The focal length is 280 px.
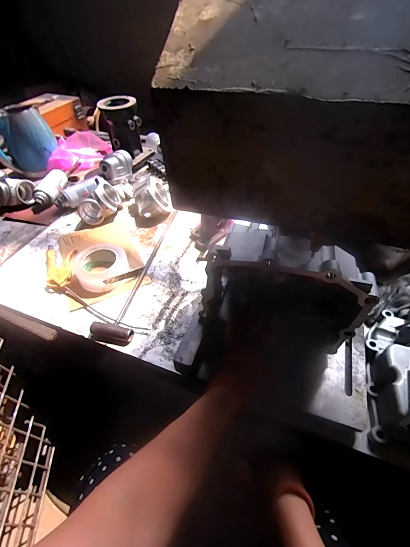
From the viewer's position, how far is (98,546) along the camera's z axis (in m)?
0.218

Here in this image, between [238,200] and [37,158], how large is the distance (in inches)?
41.24

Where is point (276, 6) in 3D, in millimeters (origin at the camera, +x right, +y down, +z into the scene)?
(50, -187, 199)

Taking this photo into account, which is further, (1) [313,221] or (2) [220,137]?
(1) [313,221]

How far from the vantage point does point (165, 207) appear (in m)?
0.824

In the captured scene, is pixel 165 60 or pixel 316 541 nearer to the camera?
pixel 165 60

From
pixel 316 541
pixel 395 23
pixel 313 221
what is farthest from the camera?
pixel 316 541

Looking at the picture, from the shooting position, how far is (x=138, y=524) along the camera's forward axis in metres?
0.243

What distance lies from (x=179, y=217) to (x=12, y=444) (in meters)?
0.743

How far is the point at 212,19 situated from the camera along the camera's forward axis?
0.206m

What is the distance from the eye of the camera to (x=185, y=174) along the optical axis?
0.819ft

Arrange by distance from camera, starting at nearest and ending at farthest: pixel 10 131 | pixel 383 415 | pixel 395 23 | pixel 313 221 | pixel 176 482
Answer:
pixel 395 23 → pixel 313 221 → pixel 176 482 → pixel 383 415 → pixel 10 131

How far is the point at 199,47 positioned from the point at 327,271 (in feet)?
0.898

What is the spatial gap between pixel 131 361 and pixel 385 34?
43.79 inches

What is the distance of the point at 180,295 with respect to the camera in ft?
2.087

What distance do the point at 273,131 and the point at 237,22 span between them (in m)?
0.084

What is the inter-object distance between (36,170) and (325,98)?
1129mm

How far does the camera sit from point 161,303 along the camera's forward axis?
626mm

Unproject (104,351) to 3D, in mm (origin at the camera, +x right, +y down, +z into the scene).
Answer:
(-361, 280, 1021)

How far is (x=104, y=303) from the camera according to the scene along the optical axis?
24.79 inches

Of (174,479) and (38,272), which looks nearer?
(174,479)

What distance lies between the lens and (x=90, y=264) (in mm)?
688

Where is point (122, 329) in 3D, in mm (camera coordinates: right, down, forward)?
(-164, 110, 559)
